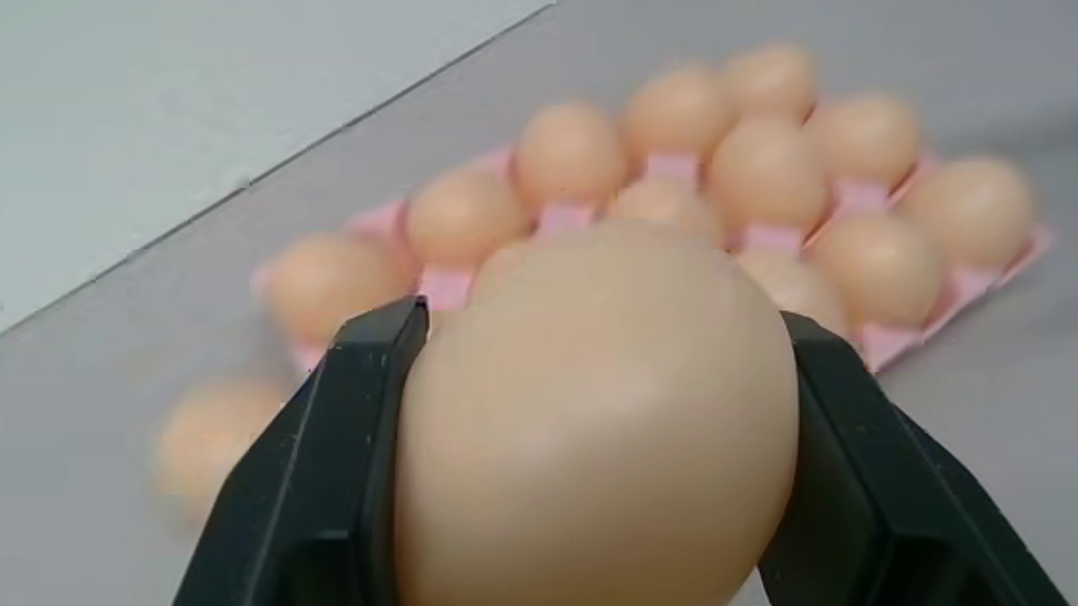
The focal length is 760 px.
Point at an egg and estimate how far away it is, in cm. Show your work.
Location: (599, 434)
Edges: (398, 460), (795, 460)
Apparent size = 795 - 398 = 397 px
Physical size ~ 3.7 cm
Distance = focal length * physical size / apparent size = 760 * 3.7 / 397 = 7.1 cm
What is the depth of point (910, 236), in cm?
21.9
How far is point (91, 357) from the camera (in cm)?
24.1
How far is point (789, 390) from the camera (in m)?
0.073
